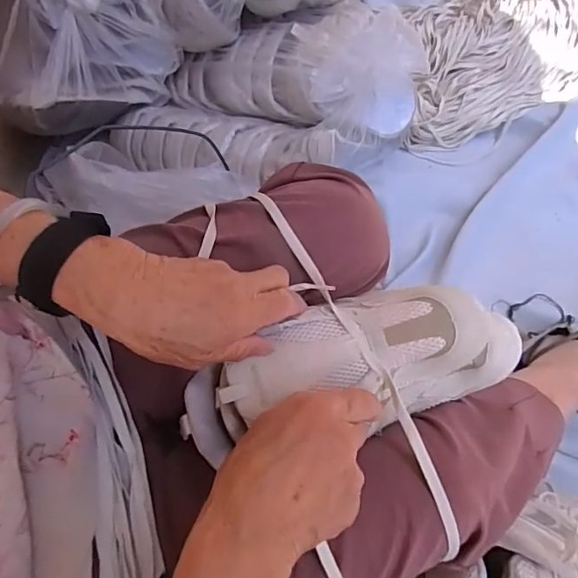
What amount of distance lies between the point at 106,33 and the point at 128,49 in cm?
3.8

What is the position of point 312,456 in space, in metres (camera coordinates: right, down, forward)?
(0.012, 0.090, 0.283)

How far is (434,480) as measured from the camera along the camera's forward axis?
0.353 meters

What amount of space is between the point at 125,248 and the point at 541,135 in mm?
787

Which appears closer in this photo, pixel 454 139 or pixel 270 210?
pixel 270 210

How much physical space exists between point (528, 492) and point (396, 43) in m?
0.569

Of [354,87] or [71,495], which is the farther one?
[354,87]

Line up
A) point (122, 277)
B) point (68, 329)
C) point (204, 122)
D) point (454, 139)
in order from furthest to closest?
point (454, 139) → point (204, 122) → point (68, 329) → point (122, 277)

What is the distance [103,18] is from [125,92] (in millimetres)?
110

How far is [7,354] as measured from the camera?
0.298 m

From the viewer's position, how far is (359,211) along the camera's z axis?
0.390 metres

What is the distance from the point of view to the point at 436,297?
1.203 ft

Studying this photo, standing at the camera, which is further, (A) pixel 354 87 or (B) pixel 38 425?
(A) pixel 354 87

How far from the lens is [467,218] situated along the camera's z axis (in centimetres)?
79.9

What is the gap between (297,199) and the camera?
1.258ft

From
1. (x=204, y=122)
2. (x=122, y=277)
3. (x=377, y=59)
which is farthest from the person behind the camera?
(x=204, y=122)

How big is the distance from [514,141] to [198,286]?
74.4 centimetres

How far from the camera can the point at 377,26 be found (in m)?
0.674

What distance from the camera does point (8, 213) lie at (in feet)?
0.914

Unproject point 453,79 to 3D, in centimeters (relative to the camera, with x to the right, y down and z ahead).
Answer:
(29.0, -37.7, 84.1)

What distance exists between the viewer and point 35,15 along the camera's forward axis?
63.2cm

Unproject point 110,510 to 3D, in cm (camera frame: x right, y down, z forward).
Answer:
(-12.5, 15.1, 35.5)

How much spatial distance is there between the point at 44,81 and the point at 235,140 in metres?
0.291
